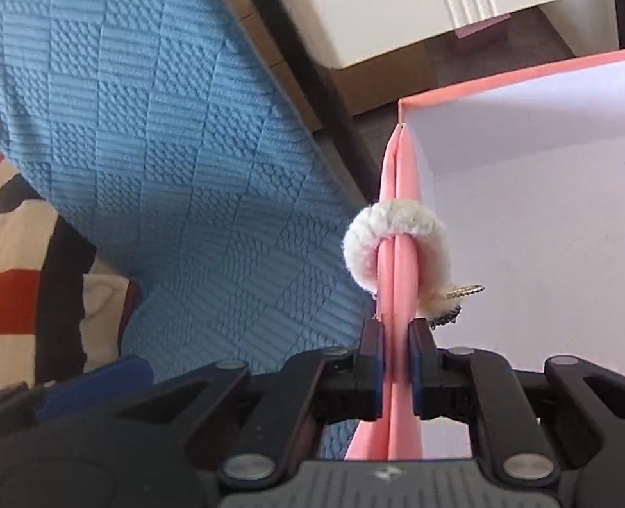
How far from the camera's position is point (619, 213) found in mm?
387

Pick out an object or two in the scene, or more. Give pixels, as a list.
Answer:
- white fluffy band (383, 230)
- open pink box (543, 74)

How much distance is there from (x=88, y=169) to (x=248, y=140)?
8.52 inches

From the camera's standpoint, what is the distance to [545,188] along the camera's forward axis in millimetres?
434

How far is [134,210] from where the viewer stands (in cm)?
56.5

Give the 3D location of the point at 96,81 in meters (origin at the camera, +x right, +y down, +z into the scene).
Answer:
(-0.225, -0.168, 0.425)

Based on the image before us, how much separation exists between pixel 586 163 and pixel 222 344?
443mm

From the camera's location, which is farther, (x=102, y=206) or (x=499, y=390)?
(x=102, y=206)

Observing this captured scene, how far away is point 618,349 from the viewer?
1.101ft

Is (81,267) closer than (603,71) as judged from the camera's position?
No

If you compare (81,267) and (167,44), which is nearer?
(167,44)

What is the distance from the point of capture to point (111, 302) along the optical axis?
607 mm

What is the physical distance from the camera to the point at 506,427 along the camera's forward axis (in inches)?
2.56

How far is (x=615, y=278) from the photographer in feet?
1.193

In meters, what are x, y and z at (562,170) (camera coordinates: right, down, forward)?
(0.254, -0.085, 0.433)

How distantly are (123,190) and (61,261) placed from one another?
0.143 metres

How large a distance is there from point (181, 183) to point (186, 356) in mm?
202

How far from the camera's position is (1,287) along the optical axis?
1.750 feet
